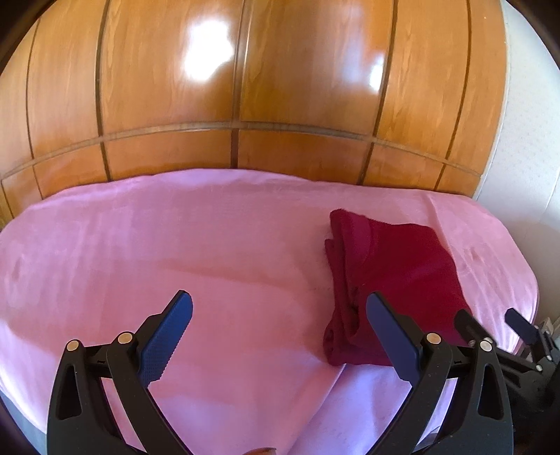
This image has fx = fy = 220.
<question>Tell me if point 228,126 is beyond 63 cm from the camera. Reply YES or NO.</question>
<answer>NO.</answer>
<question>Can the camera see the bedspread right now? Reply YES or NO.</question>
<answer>YES.</answer>
